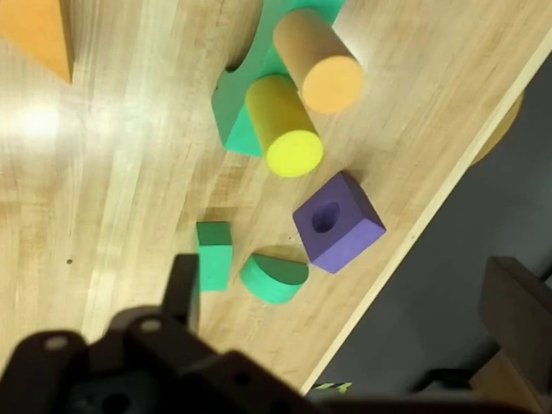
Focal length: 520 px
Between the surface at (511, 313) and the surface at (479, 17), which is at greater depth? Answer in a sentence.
I think the surface at (479, 17).
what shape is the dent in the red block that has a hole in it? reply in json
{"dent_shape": "round", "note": "the block with the hole is purple, not red"}
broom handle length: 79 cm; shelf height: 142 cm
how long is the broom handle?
the broom handle is 79 cm long.
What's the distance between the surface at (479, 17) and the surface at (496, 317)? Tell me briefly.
Roughly 40.3 cm in a straight line.
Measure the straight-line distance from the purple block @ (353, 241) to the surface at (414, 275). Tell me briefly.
193.9 cm or so.
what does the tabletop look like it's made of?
it looks like it's made of light-colored wood.
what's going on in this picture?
a dark gripper hovers over a light wooden table scattered with colorful toy-like blocks, with a dark floor visible past the table's edge.
